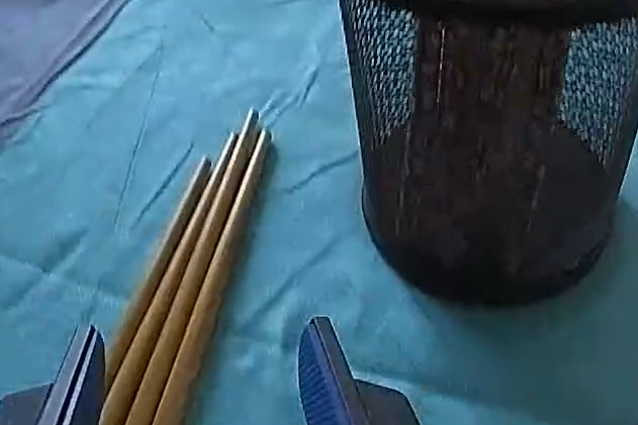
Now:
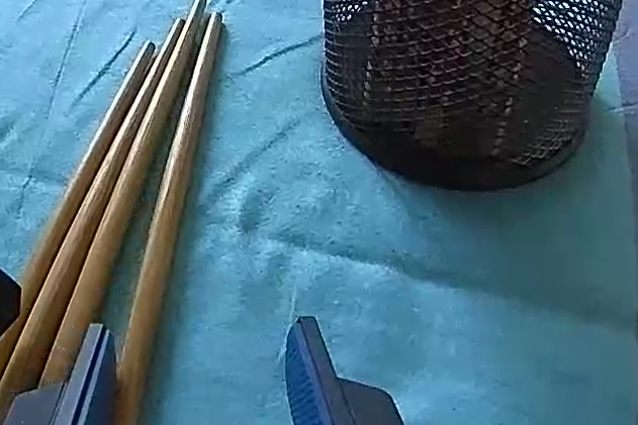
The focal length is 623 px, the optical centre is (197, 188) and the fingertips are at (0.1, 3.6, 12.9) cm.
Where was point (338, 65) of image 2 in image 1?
[372, 188]
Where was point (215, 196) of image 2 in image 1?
[260, 314]
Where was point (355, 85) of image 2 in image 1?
[388, 209]
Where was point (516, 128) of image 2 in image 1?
[535, 247]
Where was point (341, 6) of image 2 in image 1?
[373, 139]
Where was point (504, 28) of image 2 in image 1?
[523, 160]
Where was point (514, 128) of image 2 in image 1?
[533, 248]
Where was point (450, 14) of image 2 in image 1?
[472, 152]
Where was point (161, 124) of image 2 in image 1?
[213, 240]
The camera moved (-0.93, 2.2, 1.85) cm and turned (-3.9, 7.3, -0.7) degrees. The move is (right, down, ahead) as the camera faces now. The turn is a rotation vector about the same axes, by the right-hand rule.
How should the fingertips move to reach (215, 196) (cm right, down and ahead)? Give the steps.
In image 1: (260, 314)
Lens distortion: small
With the camera's turn undone = (260, 314) rotated by (3.9, -7.3, 0.7) degrees = (179, 270)
Disparity in y = 270 - 196 = 74 px
Pixels from centre = 270 - 188 = 82 px
Depth = (focal length × move down - pixels from centre × move ahead) / disparity = (623 × 2.2 - 82 × 1.85) / 74 = (1370.6 - 151.7) / 74 = 1218.9 / 74 = 16.5 cm
Right of the camera = (x - centre x) × depth / focal length = (215 - 197) × 16.5 / 623 = 0.5 cm
Down from the camera = (y - centre y) × depth / focal length = (196 - 188) × 16.5 / 623 = 0.2 cm
From the fingertips = (right, down, depth) - fingertips = (0.5, 0.2, 16.5) - (0.1, 3.6, 12.9) = (0.4, -3.4, 3.6) cm
Between the fingers? no
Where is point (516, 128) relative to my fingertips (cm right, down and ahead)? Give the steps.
In image 1: (535, 247)
Lens distortion: too large to triangulate
Estimated depth ≈ 13.2 cm
Right of the camera ≈ 7.5 cm
Down from the camera ≈ -1.4 cm
From the fingertips = (right, down, depth) - fingertips = (7.5, -1.4, 13.2) - (0.1, 3.6, 12.9) = (7.4, -5.0, 0.3) cm
Between the fingers? no
